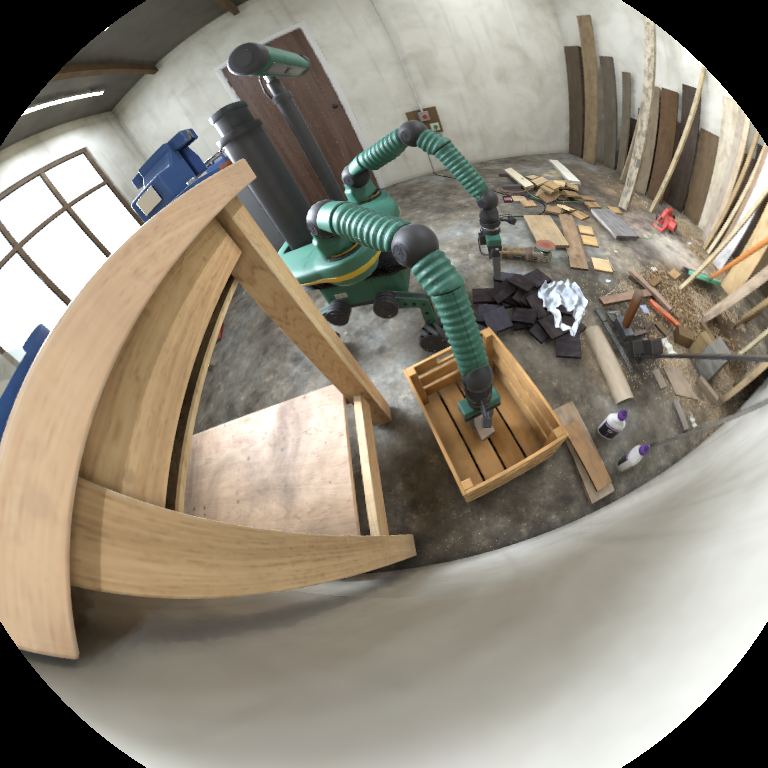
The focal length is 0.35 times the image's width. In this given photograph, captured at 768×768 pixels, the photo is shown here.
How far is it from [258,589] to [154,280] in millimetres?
283

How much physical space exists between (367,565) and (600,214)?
2128mm

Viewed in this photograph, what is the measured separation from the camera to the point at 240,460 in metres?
0.800

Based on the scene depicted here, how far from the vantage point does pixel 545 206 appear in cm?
134.4

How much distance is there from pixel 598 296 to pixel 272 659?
4.687 feet

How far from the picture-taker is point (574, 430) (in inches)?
27.25

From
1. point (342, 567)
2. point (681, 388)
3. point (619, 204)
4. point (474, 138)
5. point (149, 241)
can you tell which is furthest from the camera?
point (474, 138)

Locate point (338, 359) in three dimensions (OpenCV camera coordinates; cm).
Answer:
(-11.0, -5.9, 65.0)

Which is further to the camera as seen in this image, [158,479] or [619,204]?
[619,204]

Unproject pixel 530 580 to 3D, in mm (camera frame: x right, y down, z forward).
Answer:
(162, 217, 215)

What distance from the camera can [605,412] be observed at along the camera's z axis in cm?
69.8

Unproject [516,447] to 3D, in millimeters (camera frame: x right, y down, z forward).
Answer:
(410, 197, 759)

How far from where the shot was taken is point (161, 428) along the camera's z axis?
180mm

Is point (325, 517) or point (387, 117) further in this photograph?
point (387, 117)

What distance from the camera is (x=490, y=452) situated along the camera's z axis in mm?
782

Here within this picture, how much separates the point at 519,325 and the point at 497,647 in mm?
1050

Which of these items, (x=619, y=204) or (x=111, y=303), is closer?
(x=111, y=303)

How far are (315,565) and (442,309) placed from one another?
0.471m

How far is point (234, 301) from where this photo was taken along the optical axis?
6.656 ft

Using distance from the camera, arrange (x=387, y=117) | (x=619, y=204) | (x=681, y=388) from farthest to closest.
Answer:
1. (x=387, y=117)
2. (x=619, y=204)
3. (x=681, y=388)

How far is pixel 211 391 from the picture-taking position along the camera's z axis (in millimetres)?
1485

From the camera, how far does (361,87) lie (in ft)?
4.468

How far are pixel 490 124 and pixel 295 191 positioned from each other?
259.5 centimetres
